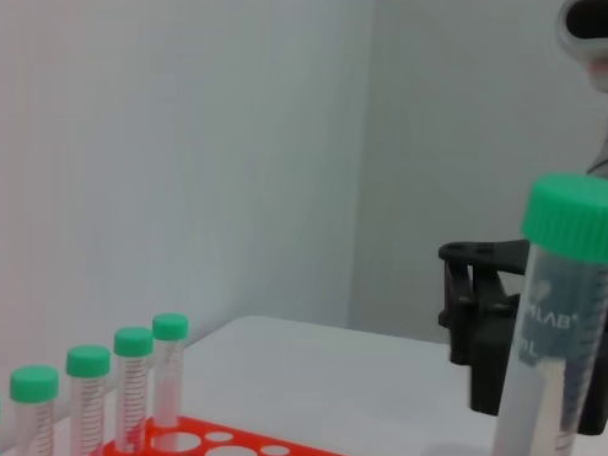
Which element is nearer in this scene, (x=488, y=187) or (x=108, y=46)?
(x=108, y=46)

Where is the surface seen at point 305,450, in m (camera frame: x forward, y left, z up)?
(0.410, -0.001, -0.120)

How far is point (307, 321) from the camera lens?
3.297ft

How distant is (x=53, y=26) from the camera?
495 mm

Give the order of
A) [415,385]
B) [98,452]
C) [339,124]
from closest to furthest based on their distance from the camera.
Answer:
[98,452] < [415,385] < [339,124]

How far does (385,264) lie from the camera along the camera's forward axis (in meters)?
1.178

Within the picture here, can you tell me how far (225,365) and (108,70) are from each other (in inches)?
10.29

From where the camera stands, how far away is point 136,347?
0.388 metres

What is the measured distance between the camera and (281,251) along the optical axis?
897mm

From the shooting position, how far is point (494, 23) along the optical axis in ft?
3.579

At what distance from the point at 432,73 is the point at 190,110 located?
1.836 feet

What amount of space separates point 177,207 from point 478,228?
23.54 inches

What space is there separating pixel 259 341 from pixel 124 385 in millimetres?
323

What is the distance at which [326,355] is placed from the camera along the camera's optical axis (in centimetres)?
68.8

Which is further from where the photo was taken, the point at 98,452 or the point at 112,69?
the point at 112,69

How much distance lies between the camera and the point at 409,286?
117.1 centimetres

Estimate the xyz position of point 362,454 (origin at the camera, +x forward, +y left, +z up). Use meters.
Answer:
(0.509, -0.040, -0.152)

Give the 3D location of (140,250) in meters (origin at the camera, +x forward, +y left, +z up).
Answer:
(0.619, 0.134, -0.018)

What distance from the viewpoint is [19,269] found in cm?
49.6

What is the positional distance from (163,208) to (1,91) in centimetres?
20.5

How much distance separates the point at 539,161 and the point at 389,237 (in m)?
0.251

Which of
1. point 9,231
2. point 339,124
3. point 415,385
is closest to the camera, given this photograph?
point 9,231

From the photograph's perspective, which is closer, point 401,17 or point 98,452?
point 98,452
